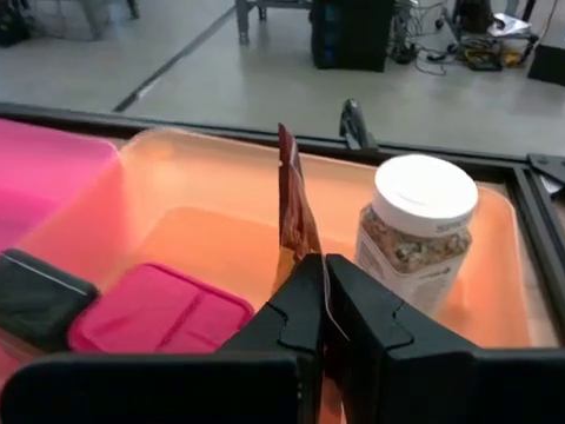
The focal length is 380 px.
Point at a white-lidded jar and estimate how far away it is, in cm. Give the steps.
Position in the image: (412, 233)
Opposite edges: (363, 208), (467, 249)
Size in the image = sqrt((467 - 363)^2 + (249 - 208)^2) = 112 px
Actual size: about 5.1 cm
Distance = focal length * actual size / size in the image = 380 * 5.1 / 112 = 17.3 cm
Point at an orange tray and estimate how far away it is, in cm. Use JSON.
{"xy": [177, 210], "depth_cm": 32.1}
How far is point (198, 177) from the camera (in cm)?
30.8
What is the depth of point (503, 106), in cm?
232.1
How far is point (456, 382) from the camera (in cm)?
4.1
